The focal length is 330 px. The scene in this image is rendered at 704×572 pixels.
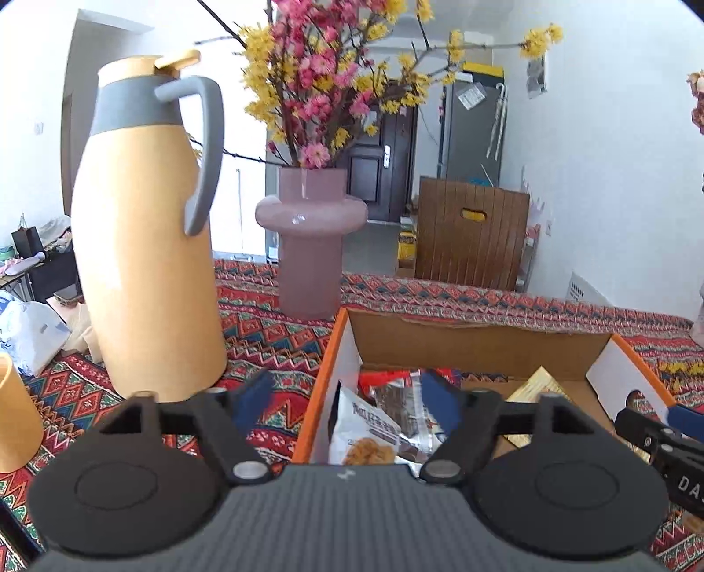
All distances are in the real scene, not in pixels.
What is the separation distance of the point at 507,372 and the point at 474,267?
83.0 centimetres

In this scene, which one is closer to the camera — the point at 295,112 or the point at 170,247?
the point at 170,247

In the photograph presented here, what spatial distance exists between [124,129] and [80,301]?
361mm

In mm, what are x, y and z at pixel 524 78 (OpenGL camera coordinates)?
(1337, 1628, -1835)

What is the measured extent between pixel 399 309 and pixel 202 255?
1.021ft

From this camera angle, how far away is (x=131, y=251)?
0.210 meters

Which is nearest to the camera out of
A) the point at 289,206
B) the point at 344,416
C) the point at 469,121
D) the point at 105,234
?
the point at 344,416

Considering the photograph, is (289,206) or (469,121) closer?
(289,206)

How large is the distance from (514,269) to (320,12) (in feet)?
3.451

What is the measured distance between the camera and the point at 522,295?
566 mm

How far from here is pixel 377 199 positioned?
4539 mm

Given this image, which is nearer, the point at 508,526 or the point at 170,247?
the point at 508,526

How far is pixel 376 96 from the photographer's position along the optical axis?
0.328m

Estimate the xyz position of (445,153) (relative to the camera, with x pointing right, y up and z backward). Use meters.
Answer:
(0.876, 1.261, -2.682)

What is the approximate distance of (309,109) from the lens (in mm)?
289

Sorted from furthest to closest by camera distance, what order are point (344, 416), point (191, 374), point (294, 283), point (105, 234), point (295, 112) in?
point (294, 283) → point (295, 112) → point (191, 374) → point (105, 234) → point (344, 416)

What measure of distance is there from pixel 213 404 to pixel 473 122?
10.116 ft

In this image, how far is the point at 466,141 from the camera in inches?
101.50

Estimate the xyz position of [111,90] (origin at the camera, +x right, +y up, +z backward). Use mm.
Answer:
(-188, 162, -173)

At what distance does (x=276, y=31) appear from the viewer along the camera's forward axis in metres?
0.219

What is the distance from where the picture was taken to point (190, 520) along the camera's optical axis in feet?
0.135

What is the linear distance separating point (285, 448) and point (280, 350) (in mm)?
147

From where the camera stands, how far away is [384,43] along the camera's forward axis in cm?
333.1
